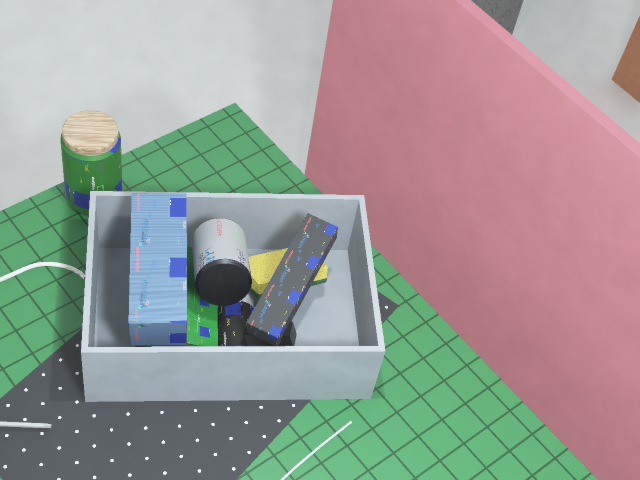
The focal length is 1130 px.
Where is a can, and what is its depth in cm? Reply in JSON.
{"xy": [221, 262], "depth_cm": 144.7}
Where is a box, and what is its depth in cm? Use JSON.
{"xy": [158, 269], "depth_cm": 143.7}
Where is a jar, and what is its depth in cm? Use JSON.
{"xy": [90, 157], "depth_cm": 157.0}
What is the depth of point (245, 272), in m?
1.46
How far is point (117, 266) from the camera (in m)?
1.61
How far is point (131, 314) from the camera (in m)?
1.40
